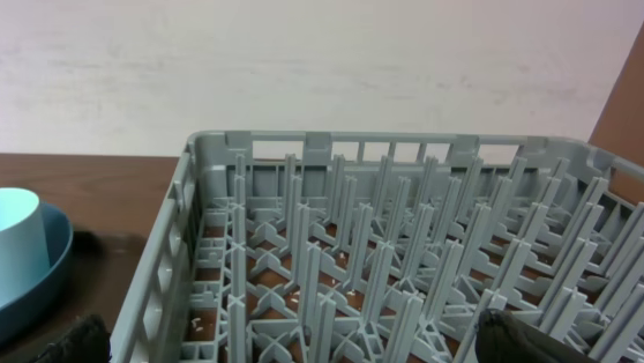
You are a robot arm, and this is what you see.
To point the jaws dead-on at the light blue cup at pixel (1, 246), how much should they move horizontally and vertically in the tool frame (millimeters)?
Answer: 206 millimeters left, 67 millimeters down
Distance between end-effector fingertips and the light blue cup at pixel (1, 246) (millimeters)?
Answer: 269 millimeters
